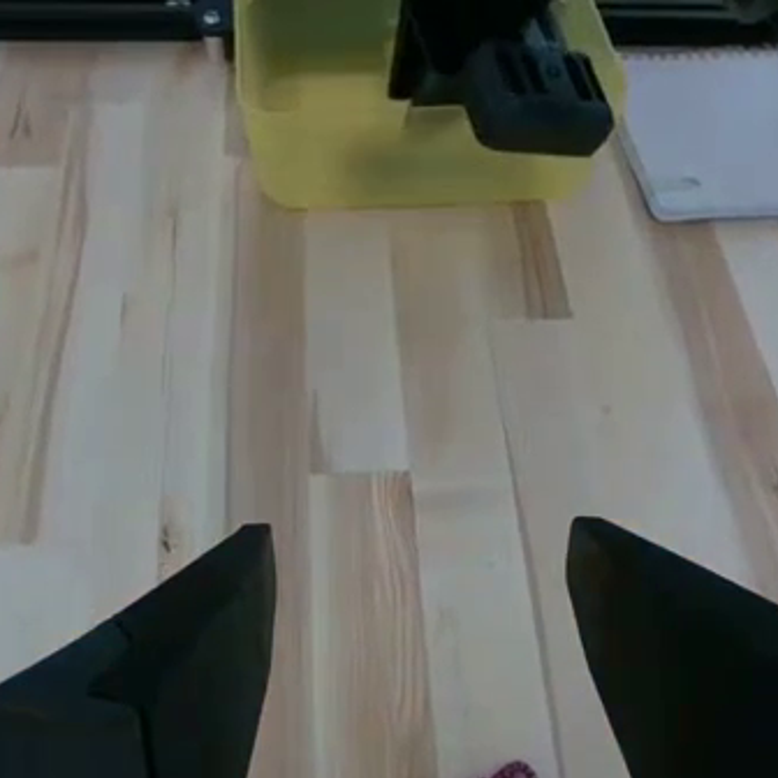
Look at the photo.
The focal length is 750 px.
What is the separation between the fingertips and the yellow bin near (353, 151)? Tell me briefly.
Something like 11 in.

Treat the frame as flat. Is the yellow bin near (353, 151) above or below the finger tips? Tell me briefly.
In the frame, the yellow bin near (353, 151) is above the finger tips.

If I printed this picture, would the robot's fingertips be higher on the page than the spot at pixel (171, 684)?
Yes.

